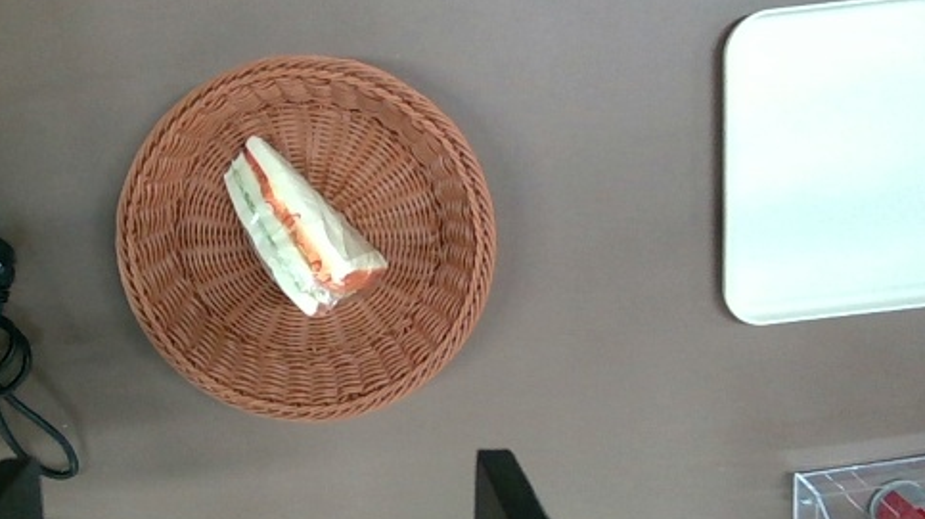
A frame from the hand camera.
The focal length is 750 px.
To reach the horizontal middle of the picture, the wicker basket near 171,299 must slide right.
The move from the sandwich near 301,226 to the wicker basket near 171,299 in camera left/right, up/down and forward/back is 11.0 cm left, 6.0 cm down and 7.2 cm forward.
